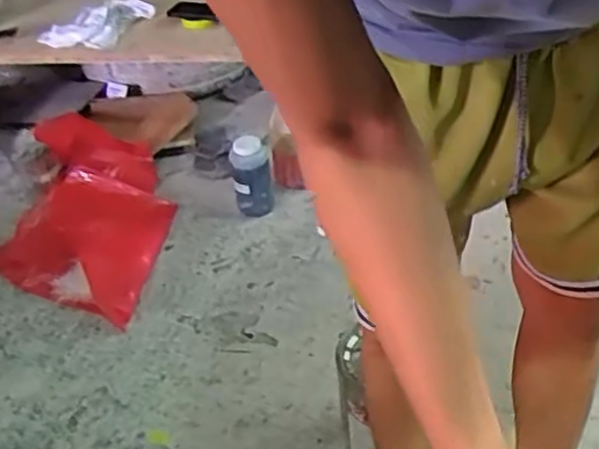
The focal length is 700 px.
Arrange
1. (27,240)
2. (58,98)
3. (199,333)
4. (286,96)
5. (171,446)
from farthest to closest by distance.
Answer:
(58,98)
(27,240)
(199,333)
(171,446)
(286,96)

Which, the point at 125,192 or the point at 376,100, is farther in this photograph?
the point at 125,192

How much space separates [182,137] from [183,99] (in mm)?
218

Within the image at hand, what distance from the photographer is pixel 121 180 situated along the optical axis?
1.798 meters

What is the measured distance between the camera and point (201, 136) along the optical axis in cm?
200.9

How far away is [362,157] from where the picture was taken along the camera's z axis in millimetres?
403

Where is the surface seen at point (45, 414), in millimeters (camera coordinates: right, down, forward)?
(-431, 324, 1200)

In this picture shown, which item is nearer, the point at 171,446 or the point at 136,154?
the point at 171,446

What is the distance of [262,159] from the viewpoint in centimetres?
165.4

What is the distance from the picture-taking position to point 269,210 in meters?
1.666

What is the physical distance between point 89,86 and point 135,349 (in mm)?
1463

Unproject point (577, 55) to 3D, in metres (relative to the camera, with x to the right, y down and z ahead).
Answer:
(0.233, -0.142, 0.576)

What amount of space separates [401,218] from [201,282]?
1138 mm

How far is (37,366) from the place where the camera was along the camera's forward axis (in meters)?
1.301

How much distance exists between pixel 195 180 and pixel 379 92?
1.452 m

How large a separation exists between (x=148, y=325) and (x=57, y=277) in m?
0.251

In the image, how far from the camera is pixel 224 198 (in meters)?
1.765

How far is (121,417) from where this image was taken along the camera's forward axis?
3.969 feet

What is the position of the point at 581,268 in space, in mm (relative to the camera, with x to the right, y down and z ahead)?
(285, 45, 697)

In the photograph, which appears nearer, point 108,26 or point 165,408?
point 165,408

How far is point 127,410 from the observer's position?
4.014ft

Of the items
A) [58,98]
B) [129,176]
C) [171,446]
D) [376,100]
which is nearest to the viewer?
[376,100]

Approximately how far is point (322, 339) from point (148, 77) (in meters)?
1.242
